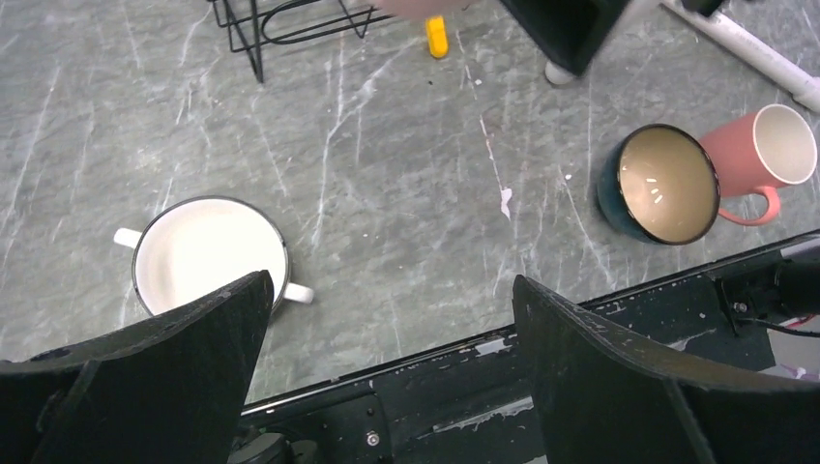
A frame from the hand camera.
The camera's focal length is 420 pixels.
Should a rope on the dark-blue bowl @ column 658, row 184 be pulled leftwards to centre it in the frame?
Yes.
If the camera pans right, will the white handled cup drift toward the middle of the frame?
No.
If the white handled cup were dragged vertically to the bottom of the photo, would the bottom-right quarter contain it?
No.
